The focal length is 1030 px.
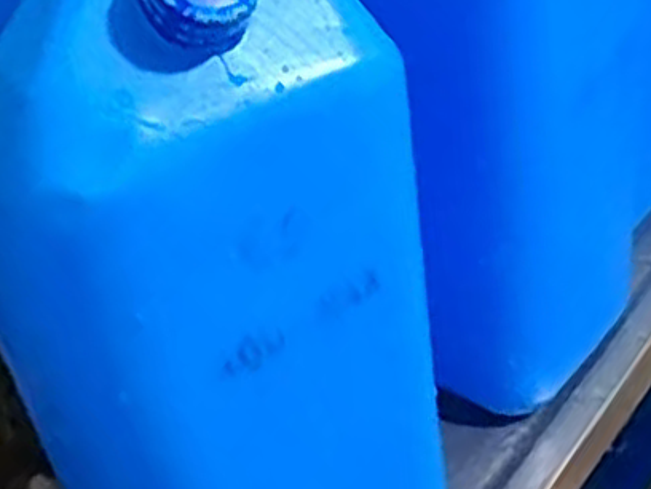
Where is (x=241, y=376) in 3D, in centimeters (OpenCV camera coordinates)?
(-3.3, 5.3, 43.6)

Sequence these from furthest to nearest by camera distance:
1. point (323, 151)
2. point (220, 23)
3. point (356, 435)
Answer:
1. point (356, 435)
2. point (323, 151)
3. point (220, 23)

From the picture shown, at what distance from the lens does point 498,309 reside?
0.635 m

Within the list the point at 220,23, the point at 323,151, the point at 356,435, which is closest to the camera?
the point at 220,23

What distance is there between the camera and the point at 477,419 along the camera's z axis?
0.713m

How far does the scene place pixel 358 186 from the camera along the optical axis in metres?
0.435

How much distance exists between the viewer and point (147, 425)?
1.436 ft

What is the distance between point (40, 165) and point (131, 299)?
5.9cm

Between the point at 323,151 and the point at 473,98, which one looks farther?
the point at 473,98

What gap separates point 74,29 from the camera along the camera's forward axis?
0.372 metres

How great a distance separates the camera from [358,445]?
0.504 metres

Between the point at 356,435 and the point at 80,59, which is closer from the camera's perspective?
the point at 80,59

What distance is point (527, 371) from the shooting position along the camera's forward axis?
2.207 feet

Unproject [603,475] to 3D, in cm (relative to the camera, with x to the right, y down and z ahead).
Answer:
(36.0, 29.9, 131.8)

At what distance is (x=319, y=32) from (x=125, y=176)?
9.2 centimetres

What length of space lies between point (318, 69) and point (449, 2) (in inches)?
5.88

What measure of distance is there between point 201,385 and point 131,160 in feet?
0.359

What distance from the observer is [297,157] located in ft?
1.321

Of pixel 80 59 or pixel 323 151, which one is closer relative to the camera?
pixel 80 59

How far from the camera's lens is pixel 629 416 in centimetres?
135.7

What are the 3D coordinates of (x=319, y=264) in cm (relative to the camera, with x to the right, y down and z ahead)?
(-0.2, 0.8, 43.0)

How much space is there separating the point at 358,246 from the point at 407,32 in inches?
5.72

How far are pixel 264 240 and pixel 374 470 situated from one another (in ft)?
0.564
